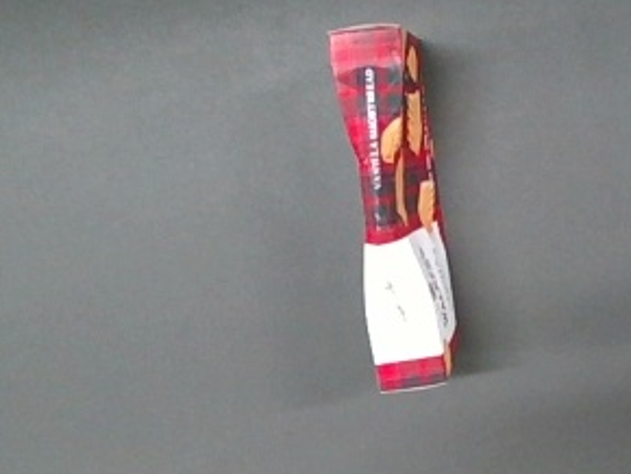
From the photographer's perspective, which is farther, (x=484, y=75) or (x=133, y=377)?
(x=133, y=377)

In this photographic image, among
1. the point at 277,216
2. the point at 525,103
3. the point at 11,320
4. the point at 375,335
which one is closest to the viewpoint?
the point at 375,335

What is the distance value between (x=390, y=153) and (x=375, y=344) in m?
0.110

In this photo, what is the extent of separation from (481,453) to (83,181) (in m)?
0.339

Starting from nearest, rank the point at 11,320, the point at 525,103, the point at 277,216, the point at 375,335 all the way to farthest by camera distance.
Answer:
the point at 375,335 < the point at 525,103 < the point at 277,216 < the point at 11,320

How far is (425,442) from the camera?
0.596 meters

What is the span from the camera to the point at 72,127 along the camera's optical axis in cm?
61.8

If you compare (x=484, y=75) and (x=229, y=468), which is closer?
(x=484, y=75)

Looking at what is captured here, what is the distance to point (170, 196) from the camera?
0.611 metres

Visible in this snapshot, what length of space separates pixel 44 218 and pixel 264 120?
172 millimetres

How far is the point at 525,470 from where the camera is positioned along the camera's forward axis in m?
0.585

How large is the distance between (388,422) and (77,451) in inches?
9.16

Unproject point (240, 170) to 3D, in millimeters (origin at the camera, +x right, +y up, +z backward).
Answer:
(-49, 44, -601)

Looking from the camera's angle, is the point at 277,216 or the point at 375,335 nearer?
the point at 375,335

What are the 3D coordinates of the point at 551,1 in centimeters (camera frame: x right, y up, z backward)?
(15.5, 15.4, -55.2)

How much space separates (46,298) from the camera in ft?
2.084

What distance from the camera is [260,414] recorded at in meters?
0.616

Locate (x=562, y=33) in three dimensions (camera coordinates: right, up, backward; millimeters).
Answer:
(163, 134, -552)

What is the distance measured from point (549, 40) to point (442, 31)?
71mm

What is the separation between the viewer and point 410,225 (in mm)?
496

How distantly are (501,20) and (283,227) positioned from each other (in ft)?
0.662

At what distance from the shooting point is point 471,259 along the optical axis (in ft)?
1.896

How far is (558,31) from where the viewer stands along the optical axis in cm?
55.3
